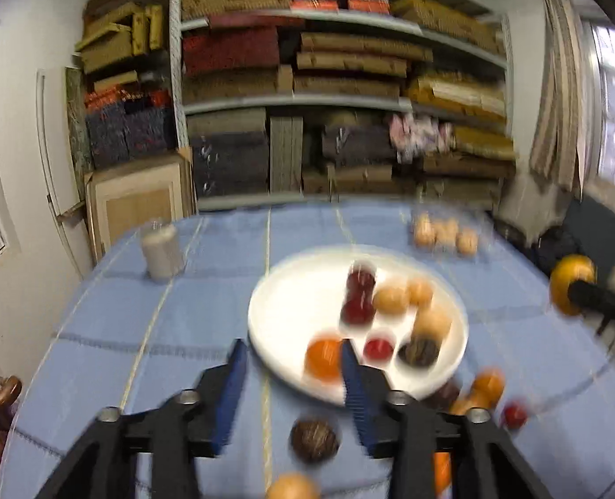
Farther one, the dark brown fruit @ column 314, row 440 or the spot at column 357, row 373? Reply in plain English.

Between the dark brown fruit @ column 314, row 440 and the spot at column 357, row 373, the object deeper in the scene is the dark brown fruit @ column 314, row 440.

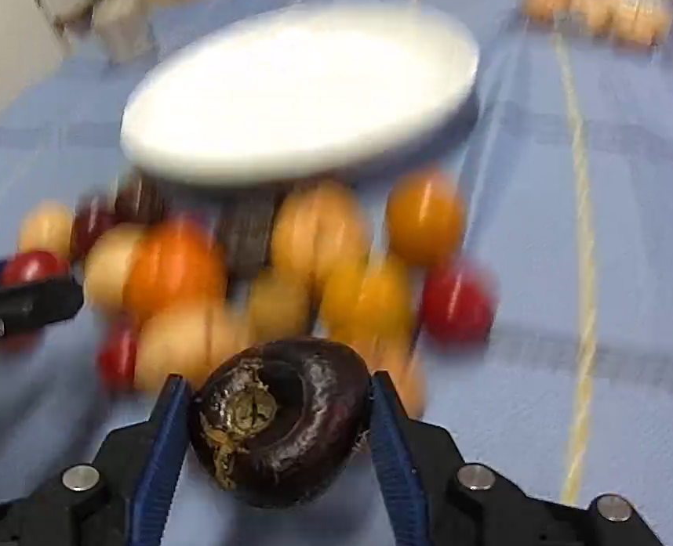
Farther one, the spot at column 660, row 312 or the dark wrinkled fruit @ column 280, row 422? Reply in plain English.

Between the spot at column 660, row 312 and the dark wrinkled fruit @ column 280, row 422, the object deeper in the scene is the spot at column 660, row 312.

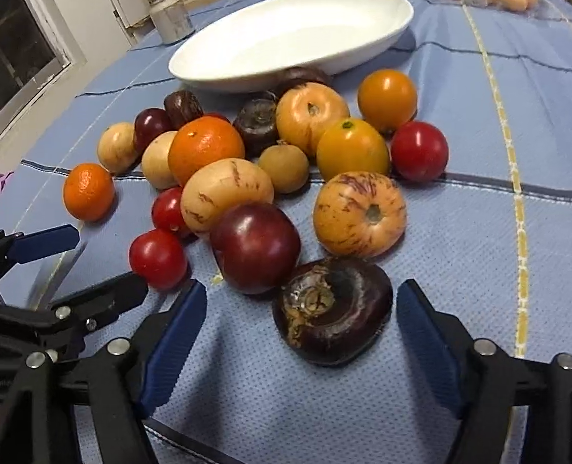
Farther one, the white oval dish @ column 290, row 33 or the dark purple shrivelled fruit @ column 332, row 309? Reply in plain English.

Between the white oval dish @ column 290, row 33 and the dark purple shrivelled fruit @ column 332, row 309, the object deeper in the scene is the white oval dish.

